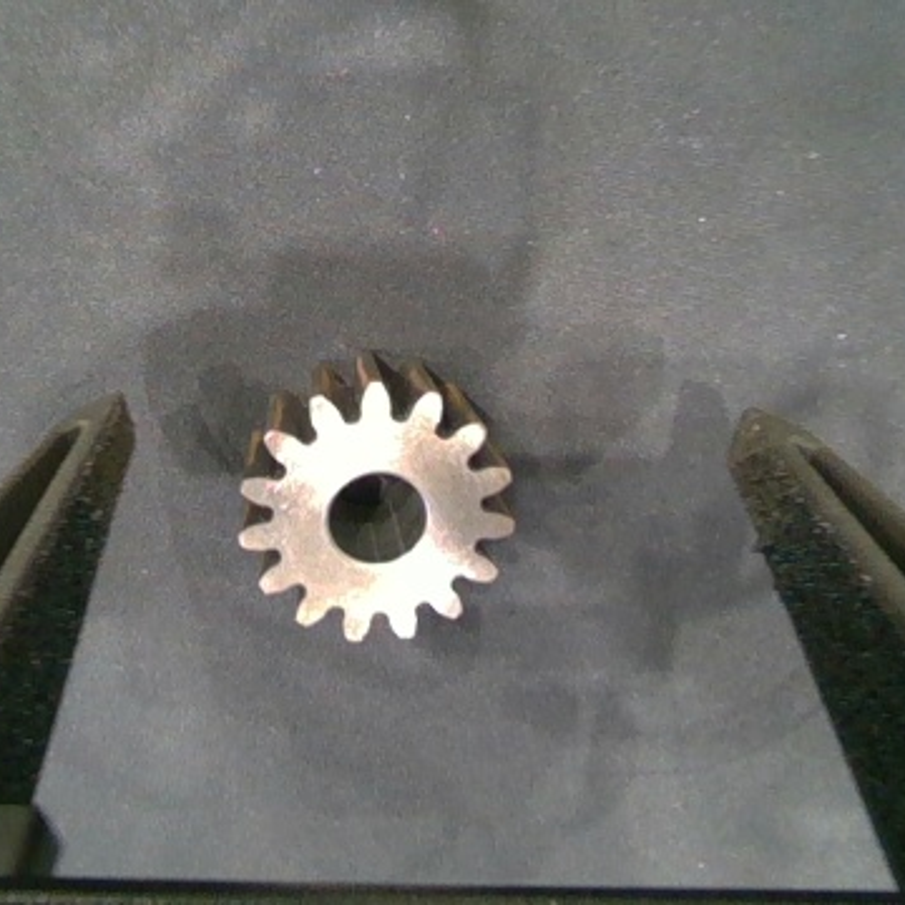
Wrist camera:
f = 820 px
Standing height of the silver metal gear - 2.4 cm
